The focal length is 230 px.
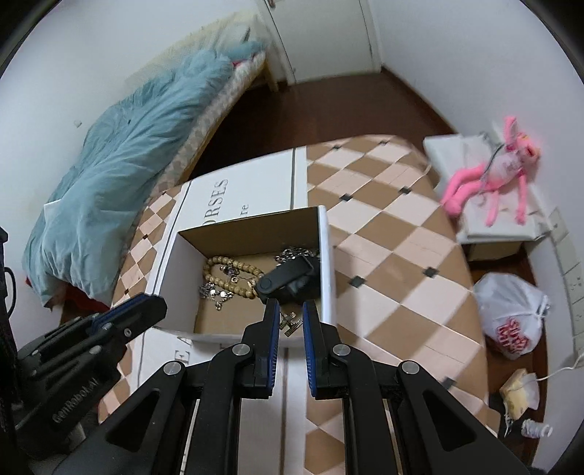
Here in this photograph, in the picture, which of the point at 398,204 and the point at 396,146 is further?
the point at 396,146

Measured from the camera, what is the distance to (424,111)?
106.1 cm

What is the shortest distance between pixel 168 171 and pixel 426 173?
0.637 meters

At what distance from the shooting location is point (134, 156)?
0.422 meters

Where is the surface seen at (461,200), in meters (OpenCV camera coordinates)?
(0.463, -0.130, 0.467)

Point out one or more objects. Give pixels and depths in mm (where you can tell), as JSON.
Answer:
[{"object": "small metal charm", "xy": [291, 323], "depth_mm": 220}, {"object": "black case", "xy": [288, 274], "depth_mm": 199}, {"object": "pink plush toy", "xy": [489, 179]}]

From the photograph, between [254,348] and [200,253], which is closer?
[254,348]

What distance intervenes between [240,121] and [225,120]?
0.233m

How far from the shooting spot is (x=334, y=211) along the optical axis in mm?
286

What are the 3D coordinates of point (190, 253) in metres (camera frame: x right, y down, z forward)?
(-0.127, 0.006, 0.268)

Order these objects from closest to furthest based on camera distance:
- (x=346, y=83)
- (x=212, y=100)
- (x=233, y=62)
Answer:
1. (x=212, y=100)
2. (x=233, y=62)
3. (x=346, y=83)

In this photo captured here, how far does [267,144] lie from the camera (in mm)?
1248

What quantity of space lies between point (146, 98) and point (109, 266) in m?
1.641

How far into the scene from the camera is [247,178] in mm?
375

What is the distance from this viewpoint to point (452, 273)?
197mm

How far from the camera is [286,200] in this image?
0.321 m

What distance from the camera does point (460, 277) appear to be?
192 mm

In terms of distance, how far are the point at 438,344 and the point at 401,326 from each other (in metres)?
0.044
